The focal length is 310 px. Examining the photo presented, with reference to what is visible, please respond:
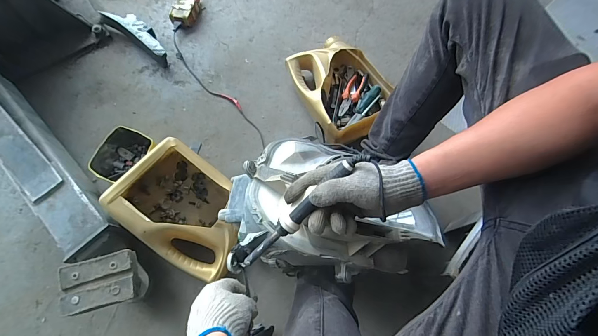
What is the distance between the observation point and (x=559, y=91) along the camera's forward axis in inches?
13.54

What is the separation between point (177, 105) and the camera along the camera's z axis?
0.877m

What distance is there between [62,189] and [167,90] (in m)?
0.387

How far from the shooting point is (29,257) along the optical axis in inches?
27.87

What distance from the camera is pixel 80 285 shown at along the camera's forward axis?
0.520 meters

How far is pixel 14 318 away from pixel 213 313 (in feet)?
2.045

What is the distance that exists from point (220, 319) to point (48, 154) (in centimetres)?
61.5

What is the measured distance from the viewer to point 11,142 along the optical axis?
667 mm

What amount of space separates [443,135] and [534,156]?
507 mm

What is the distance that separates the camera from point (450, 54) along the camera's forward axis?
0.495 metres

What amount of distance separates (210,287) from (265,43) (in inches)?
30.80

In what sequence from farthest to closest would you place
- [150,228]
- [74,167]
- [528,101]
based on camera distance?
[74,167], [150,228], [528,101]

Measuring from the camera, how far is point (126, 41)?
964 mm

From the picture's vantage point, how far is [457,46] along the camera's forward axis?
47.8 cm

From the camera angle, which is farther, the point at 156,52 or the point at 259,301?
the point at 156,52

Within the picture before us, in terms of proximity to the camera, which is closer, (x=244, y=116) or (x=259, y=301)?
(x=259, y=301)

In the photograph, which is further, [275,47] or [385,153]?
[275,47]

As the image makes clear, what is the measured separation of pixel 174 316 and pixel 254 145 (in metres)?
0.440

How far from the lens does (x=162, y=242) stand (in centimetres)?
62.5

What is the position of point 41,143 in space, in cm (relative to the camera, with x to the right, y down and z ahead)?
(-57.9, -5.5, 69.5)

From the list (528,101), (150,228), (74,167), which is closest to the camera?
(528,101)

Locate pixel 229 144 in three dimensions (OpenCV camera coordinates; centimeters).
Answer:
(-18.5, -6.3, 83.1)

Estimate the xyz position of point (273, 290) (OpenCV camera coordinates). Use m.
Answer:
(-0.056, 0.269, 0.682)
